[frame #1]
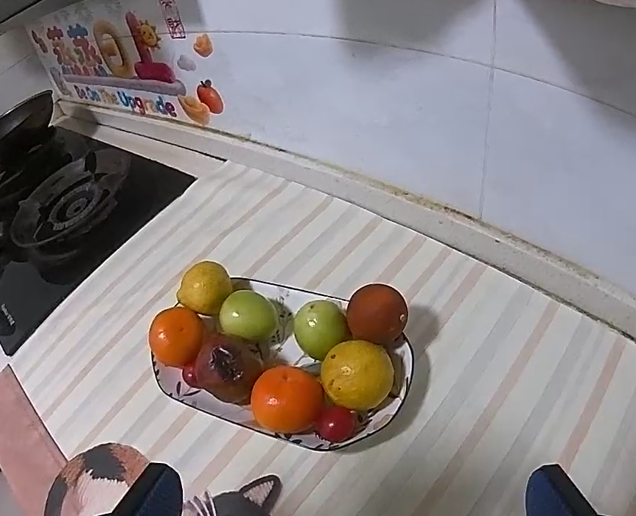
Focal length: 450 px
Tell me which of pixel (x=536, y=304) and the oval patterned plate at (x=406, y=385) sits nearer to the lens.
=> The nearer one is the oval patterned plate at (x=406, y=385).
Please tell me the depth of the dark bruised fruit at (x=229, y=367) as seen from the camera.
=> The depth is 38.7 cm.
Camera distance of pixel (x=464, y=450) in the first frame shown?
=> 35.9 cm or so.
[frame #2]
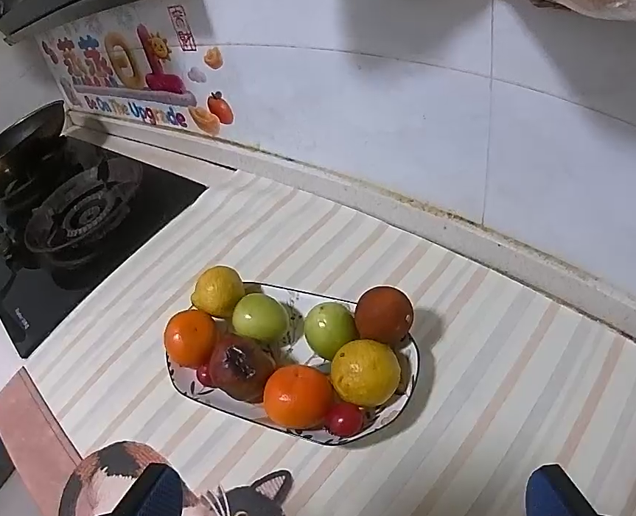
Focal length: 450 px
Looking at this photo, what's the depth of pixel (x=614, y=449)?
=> I'd estimate 33.4 cm.
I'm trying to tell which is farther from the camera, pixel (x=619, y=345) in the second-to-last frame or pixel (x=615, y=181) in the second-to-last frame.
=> I think pixel (x=619, y=345) in the second-to-last frame.
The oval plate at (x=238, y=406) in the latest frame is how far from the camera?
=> The oval plate at (x=238, y=406) in the latest frame sits about 42.9 cm away.
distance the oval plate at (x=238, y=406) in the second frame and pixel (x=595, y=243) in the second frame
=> Around 39.6 cm.
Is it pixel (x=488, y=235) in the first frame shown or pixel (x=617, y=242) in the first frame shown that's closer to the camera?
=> Should be pixel (x=617, y=242) in the first frame shown.
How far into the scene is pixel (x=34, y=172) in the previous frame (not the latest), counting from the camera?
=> 87.6 cm, roughly.
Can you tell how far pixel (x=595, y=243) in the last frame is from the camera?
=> Looks like 40.0 cm.
